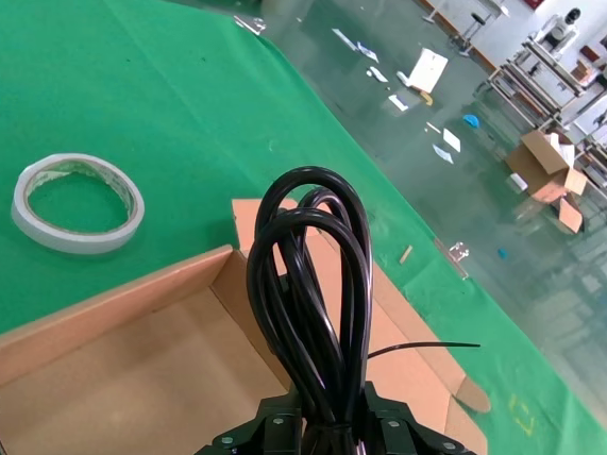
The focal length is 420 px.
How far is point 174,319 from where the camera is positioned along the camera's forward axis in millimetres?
315

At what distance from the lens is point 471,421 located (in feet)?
1.357

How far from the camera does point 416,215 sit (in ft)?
2.149

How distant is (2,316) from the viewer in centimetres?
25.4

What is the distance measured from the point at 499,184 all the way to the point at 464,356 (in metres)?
3.629

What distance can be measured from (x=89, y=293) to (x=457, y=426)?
347mm

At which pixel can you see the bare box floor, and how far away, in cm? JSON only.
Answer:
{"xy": [128, 389], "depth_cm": 26.5}

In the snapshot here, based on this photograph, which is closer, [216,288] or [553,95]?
[216,288]

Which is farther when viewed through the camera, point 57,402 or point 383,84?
point 383,84

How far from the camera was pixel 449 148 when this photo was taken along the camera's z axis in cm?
352.8

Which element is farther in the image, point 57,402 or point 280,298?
point 57,402

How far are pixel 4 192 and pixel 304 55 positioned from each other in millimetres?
2899

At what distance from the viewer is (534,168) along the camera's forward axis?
3705 millimetres

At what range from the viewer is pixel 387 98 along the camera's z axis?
11.108 feet

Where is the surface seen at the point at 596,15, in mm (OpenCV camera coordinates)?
(4114, -2975, 5797)

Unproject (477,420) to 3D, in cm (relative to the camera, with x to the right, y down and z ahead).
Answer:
(18.8, 20.8, 43.7)

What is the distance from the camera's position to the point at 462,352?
50.0 cm

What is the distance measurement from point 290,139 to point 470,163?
340.1 centimetres
